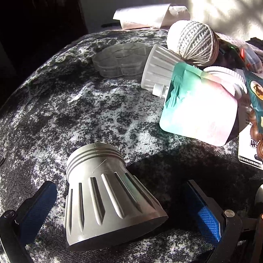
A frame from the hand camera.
Q1. What's the extra depth of the surface at 39,125 beyond the grey ribbed cup located at 105,204?
[A] 1.6 in
[B] 3.9 in
[C] 2.5 in
A1. [B] 3.9 in

Q2. Camera distance of the surface at 205,241?
[A] 1.7 in
[B] 1.0 in
[C] 0.6 in
[D] 3.0 in
A2. [D] 3.0 in

Q3. For the log: distance between the surface at 59,216 and the grey ribbed cup located at 105,204?
[A] 2.9 in
[B] 1.4 in
[C] 0.7 in
A3. [A] 2.9 in

Q4. If you measured from the camera, would the surface at 190,240 or the surface at 99,76 be closer?
[A] the surface at 190,240
[B] the surface at 99,76
A4. [A] the surface at 190,240

Q5. From this vantage point, how far off is the surface at 143,117?
[A] 3.8 in
[B] 5.9 in
[C] 9.2 in
A5. [B] 5.9 in

Q6. Compute the depth difference, the surface at 44,168 minus the surface at 59,216.
[A] 1.9 in
[B] 0.5 in
[C] 1.0 in
[D] 0.3 in
A6. [C] 1.0 in

